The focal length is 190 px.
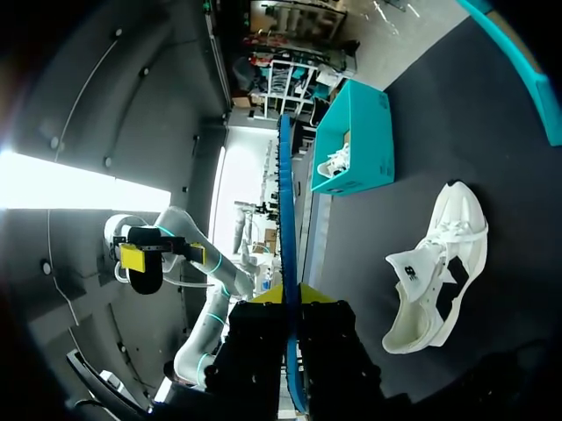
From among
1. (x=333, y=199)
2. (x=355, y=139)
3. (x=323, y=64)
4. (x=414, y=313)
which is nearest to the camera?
(x=414, y=313)

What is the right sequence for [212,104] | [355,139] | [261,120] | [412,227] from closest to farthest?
[412,227]
[355,139]
[212,104]
[261,120]

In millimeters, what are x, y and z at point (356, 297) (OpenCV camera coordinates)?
(209, 267, 534)

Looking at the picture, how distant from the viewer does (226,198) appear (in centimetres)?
450.8

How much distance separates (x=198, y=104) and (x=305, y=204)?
4316mm

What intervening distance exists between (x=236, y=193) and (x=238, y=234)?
10.175ft

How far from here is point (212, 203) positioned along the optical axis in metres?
4.526

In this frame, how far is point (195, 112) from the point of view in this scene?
3.729 m

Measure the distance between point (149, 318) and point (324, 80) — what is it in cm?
591.0

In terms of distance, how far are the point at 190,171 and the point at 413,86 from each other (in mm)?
5232

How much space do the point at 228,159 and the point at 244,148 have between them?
19.73 inches

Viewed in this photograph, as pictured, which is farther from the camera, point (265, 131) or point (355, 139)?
point (265, 131)

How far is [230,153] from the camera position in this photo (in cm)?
449.6

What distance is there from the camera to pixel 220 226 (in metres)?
4.509

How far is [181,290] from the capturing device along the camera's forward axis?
4.300m

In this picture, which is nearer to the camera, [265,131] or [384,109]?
[384,109]

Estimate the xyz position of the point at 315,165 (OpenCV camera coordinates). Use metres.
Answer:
(0.098, -0.217, 0.764)

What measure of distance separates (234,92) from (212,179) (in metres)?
2.414

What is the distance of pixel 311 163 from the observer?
4.876ft

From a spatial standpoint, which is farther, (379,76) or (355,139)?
(379,76)

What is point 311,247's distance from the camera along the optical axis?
1.235 meters

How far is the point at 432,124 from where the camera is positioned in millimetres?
276

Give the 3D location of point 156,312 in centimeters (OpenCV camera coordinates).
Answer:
(-308.2, 219.2, 289.4)
